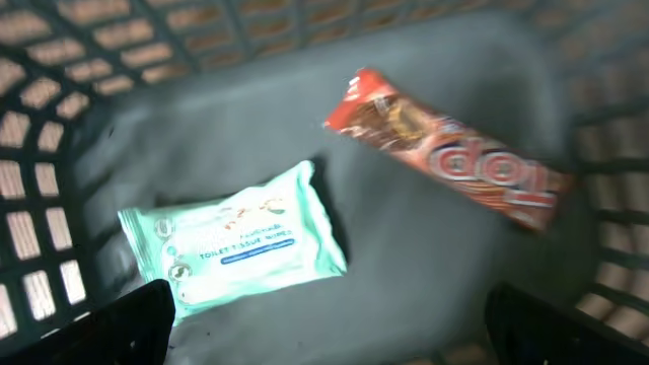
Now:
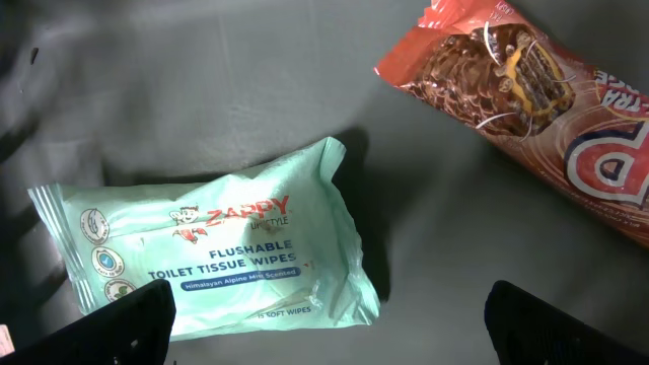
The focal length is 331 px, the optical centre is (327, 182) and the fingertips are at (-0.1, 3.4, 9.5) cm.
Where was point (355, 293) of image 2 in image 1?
[329, 255]
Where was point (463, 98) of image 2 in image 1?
[375, 133]
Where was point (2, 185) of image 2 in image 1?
[84, 218]
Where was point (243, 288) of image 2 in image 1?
[260, 257]
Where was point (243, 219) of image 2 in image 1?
[259, 211]
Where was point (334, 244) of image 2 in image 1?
[314, 222]
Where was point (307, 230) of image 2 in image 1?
[297, 214]
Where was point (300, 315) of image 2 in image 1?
[297, 271]
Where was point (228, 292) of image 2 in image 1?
[250, 261]
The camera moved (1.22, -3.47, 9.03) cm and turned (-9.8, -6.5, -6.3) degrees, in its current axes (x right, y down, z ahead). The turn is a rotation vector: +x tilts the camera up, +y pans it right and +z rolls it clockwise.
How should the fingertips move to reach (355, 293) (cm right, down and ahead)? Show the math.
In image 1: (329, 255)
Lens distortion: small
Without the rotation = (329, 255) rotated by (9.8, 6.5, 6.3) degrees = (361, 199)
Shift in y = 199 - 293 = -94 px
Pixels from centre = 199 - 182 = 17 px
Depth = (focal length * move down - pixels from centre * move ahead) / shift = (331 * (-3.47) - 17 * 9.03) / (-94) = (-1148.57 - 153.51) / (-94) = -1302.08 / (-94) = 13.9 cm
Right of the camera = (x - centre x) * depth / focal length = (355 - 327) * 13.9 / 331 = 1.2 cm
Down from the camera = (y - centre y) * depth / focal length = (293 - 182) * 13.9 / 331 = 4.7 cm
Offset = (right, down, depth) - fingertips = (1.2, 4.7, 13.9) - (-0.1, 3.4, 9.5) = (1.3, 1.3, 4.4) cm
If I closed now, would that point be between the fingertips? no
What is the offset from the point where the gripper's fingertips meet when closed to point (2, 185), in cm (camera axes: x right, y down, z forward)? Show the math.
In image 1: (84, 218)
Lens distortion: small
Without the rotation = (84, 218) rotated by (9.8, 6.5, 6.3) degrees = (138, 138)
Shift in x = 138 - 2 = 136 px
Pixels from centre = 138 - 327 = -189 px
Depth = (focal length * move right - pixels from centre * move ahead) / shift = (331 * 1.22 - (-189) * 9.03) / 136 = (403.82 - (-1706.67)) / 136 = 2110.49 / 136 = 15.5 cm
Right of the camera ~ -15.4 cm
Down from the camera ~ 0.1 cm
Offset = (right, down, depth) - fingertips = (-15.4, 0.1, 15.5) - (-0.1, 3.4, 9.5) = (-15.3, -3.3, 6.0) cm
If I closed now, would that point be between the fingertips? no
